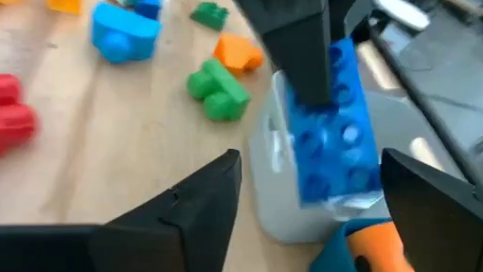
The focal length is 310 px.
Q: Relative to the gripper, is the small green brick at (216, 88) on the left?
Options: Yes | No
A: Yes
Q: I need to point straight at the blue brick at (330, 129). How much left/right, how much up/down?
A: Right 0.8 cm, up 0.8 cm
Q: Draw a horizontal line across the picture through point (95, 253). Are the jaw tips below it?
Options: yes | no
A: no
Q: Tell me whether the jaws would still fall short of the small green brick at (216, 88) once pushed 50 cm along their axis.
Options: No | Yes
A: No
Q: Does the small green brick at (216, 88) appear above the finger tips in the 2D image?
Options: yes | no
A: yes
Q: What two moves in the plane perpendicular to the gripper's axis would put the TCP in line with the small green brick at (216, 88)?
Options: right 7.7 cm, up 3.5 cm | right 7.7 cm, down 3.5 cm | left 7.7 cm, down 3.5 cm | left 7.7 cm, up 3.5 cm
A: left 7.7 cm, down 3.5 cm
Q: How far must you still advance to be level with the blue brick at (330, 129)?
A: 1.0 cm
